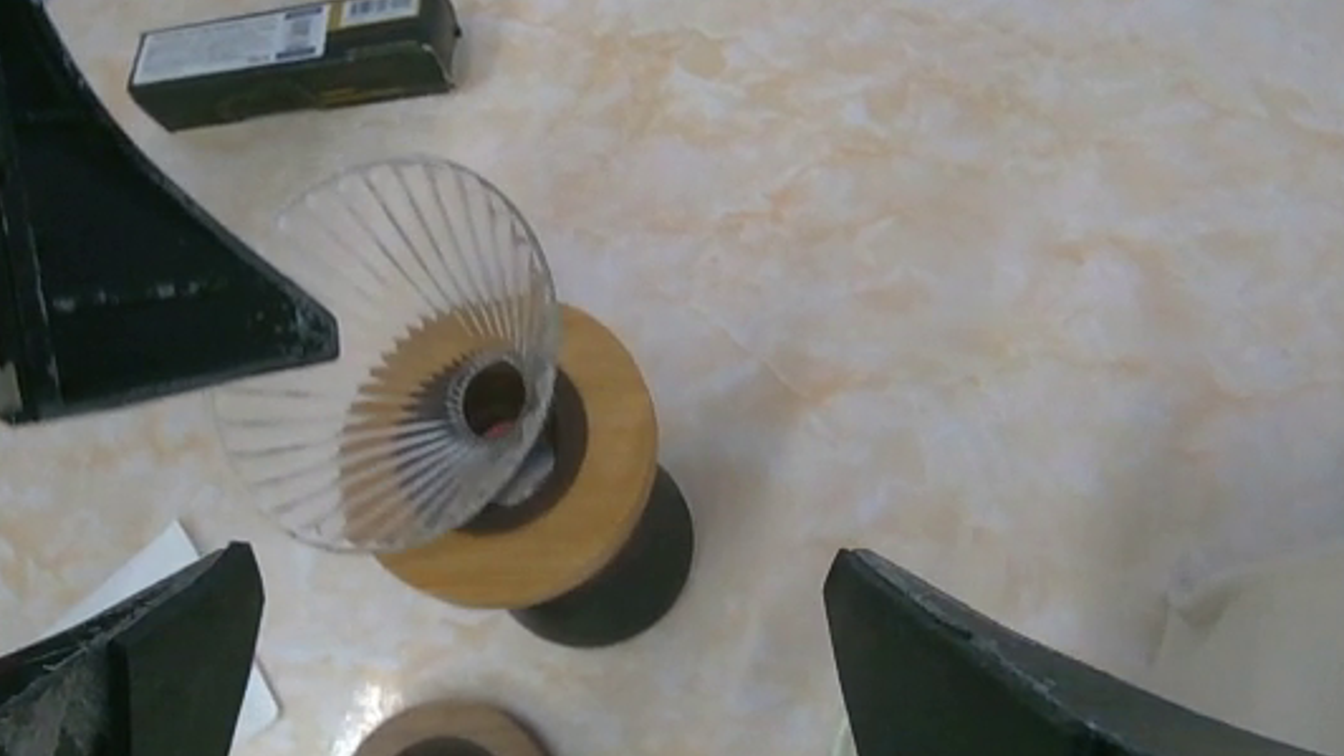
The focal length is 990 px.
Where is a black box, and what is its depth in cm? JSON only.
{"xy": [375, 46], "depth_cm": 52.0}
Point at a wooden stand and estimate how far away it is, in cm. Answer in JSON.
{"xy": [587, 560], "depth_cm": 28.5}
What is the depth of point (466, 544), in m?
0.294
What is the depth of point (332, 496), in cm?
25.1
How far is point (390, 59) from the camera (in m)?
0.523
